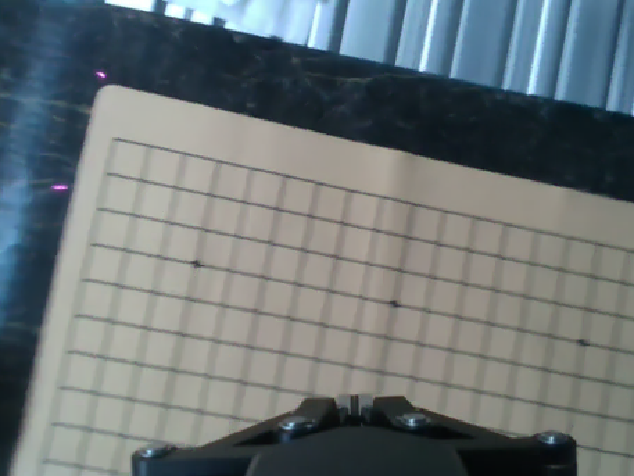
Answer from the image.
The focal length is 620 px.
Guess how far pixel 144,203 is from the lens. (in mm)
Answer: 427 mm or so.
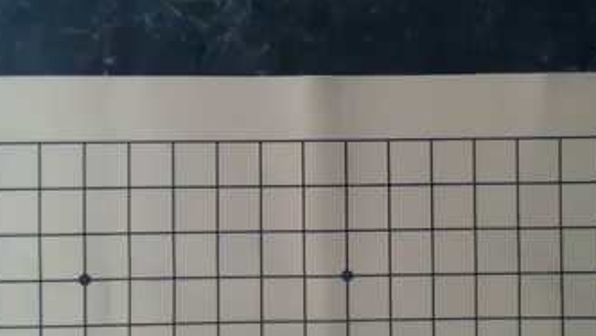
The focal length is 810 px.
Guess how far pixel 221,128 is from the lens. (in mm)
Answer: 430 mm or so.
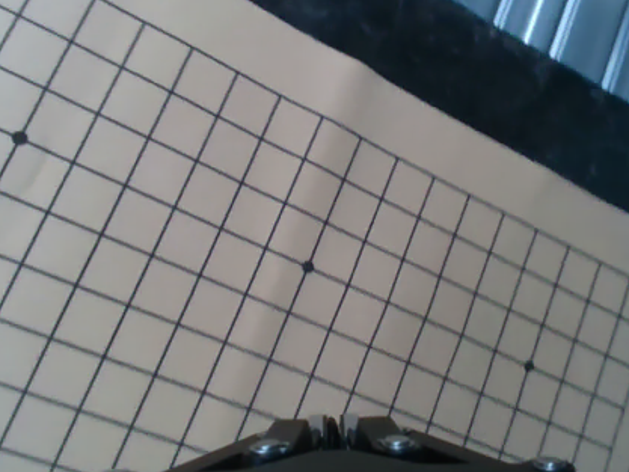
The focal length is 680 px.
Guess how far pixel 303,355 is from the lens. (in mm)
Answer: 323 mm or so.
